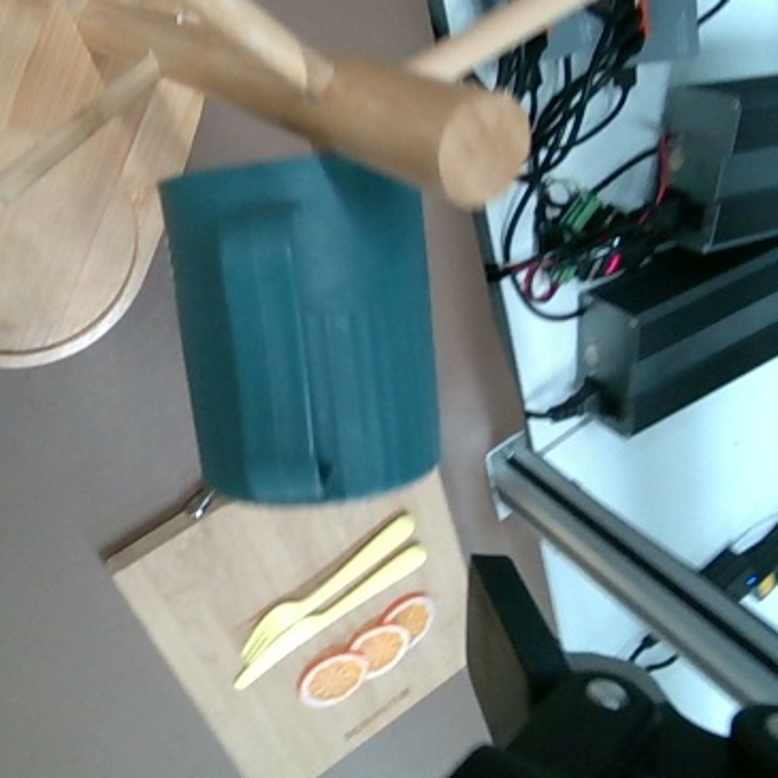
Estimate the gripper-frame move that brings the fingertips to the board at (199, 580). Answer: left: 0.042 metres / down: 0.167 metres / forward: 0.378 metres
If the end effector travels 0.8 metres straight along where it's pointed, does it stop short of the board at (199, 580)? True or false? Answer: false
